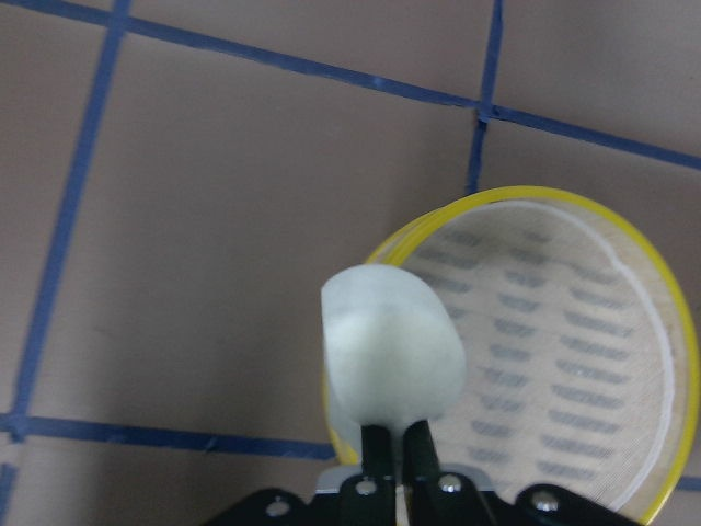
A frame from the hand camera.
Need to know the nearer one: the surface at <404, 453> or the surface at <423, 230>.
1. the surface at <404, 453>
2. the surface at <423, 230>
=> 1
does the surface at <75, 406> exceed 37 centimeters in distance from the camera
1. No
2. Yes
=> 1
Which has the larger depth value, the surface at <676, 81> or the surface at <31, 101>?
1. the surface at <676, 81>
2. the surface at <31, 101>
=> 1
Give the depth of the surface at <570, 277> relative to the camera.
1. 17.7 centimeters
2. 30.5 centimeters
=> 2
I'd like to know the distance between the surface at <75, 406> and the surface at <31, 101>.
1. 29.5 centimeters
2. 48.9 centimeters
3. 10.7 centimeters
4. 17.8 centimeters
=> 4
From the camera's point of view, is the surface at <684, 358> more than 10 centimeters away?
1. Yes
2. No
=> 1
